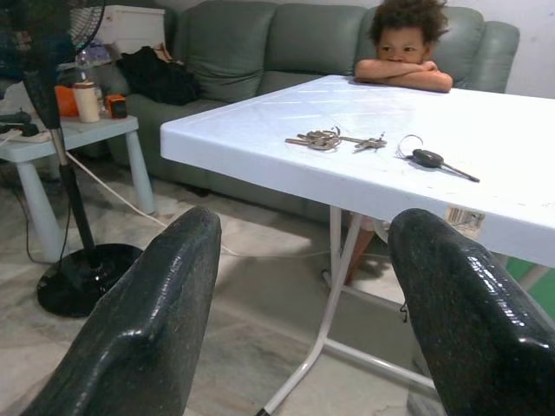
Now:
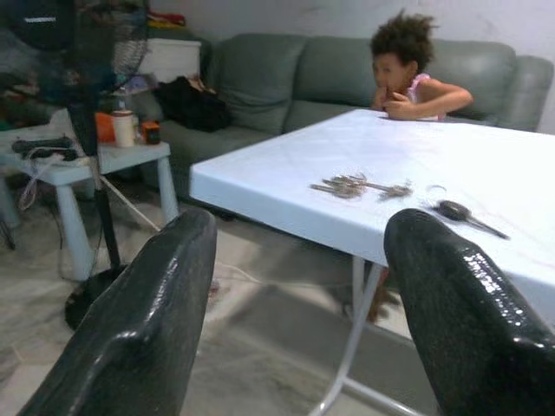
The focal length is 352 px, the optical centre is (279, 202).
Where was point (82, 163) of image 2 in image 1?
[44, 138]
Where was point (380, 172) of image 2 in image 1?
[354, 127]
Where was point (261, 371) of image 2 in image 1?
[243, 339]
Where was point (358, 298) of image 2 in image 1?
[336, 262]
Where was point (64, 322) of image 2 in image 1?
[38, 305]
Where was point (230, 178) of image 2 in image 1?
[201, 135]
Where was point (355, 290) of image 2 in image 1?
[333, 254]
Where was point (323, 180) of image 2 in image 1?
[297, 135]
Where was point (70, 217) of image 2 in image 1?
[35, 196]
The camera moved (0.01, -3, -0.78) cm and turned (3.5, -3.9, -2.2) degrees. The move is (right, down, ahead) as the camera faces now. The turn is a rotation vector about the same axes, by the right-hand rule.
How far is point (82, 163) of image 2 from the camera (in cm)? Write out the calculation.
Same point in image 1: (44, 138)
Lens distortion: small
Without the rotation = (44, 138) rotated by (-3.5, 3.9, 2.2) degrees = (81, 154)
Disparity in y = 154 - 163 = -9 px, too small to triangulate
Depth ≈ 123.8 cm
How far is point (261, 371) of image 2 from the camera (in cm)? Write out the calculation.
Same point in image 1: (243, 339)
Lens distortion: small
Without the rotation = (243, 339) rotated by (-3.5, 3.9, 2.2) degrees = (261, 363)
Disparity in y = 363 - 371 = -8 px, too small to triangulate
Depth ≈ 102.9 cm
